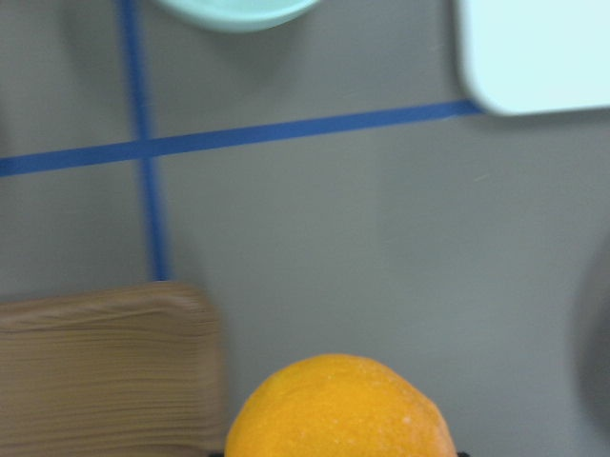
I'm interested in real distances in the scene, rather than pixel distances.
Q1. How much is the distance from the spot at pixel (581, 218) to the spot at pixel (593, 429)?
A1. ~16.1 centimetres

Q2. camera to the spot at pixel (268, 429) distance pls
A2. ~14.3 centimetres

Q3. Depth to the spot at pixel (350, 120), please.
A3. ~28.6 centimetres

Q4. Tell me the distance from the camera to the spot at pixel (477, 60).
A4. ~29.6 centimetres

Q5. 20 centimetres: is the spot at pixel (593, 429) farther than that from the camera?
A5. Yes

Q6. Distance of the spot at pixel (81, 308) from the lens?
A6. ~24.8 centimetres

